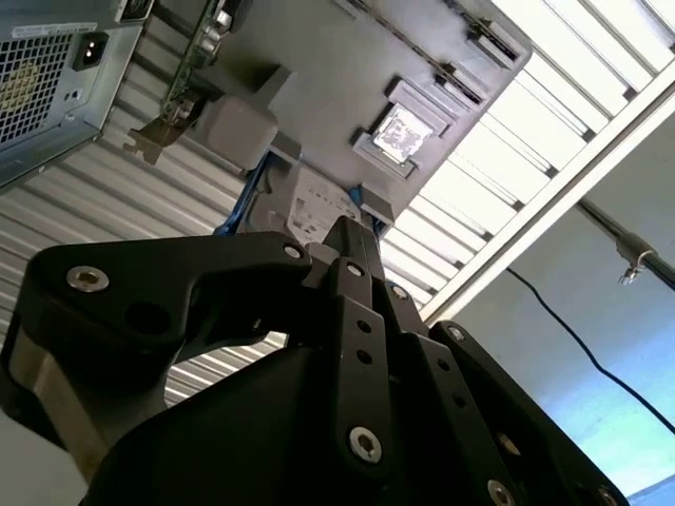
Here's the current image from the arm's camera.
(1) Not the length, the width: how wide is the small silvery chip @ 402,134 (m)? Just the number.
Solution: 0.036
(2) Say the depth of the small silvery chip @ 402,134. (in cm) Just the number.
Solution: 32.6
